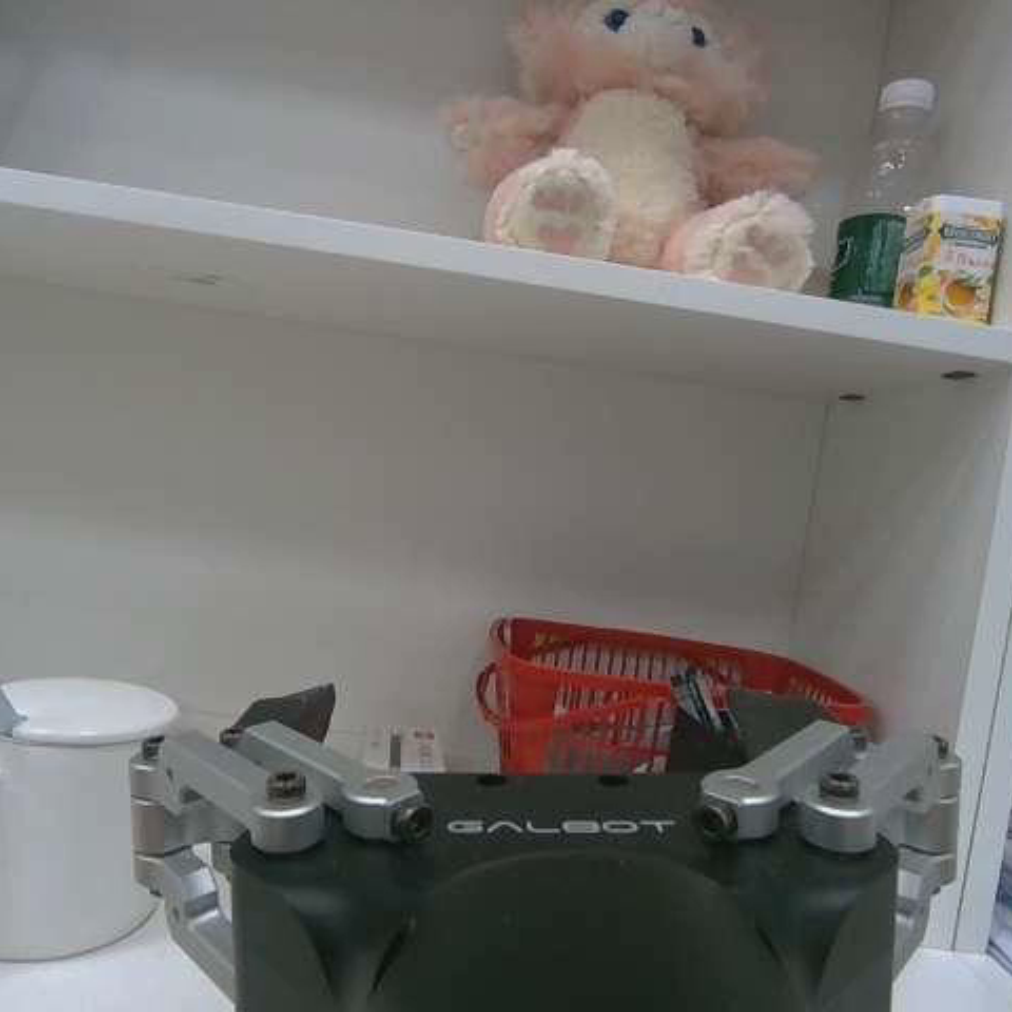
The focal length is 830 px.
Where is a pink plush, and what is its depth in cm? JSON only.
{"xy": [578, 190], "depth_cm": 44.1}
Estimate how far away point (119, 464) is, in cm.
66.0
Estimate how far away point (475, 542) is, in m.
0.674
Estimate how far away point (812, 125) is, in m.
0.668
